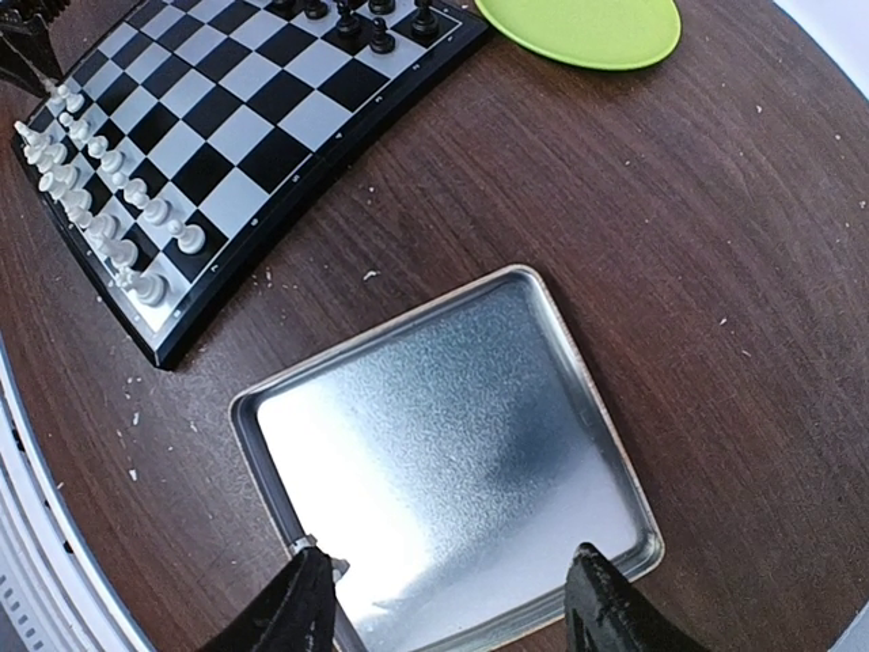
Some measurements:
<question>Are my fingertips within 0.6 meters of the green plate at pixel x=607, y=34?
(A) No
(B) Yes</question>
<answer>(B) Yes</answer>
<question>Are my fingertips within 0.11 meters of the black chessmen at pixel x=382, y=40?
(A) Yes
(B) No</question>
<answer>(B) No</answer>
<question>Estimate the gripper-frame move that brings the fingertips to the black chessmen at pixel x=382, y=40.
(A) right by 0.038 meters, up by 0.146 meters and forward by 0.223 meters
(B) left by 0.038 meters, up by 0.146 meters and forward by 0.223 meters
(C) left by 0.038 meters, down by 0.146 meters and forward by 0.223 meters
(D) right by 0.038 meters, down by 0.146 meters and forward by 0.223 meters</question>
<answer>(B) left by 0.038 meters, up by 0.146 meters and forward by 0.223 meters</answer>
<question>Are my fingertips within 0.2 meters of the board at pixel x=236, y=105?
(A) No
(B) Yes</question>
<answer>(A) No</answer>
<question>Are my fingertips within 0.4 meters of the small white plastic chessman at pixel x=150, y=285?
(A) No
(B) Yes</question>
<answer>(B) Yes</answer>
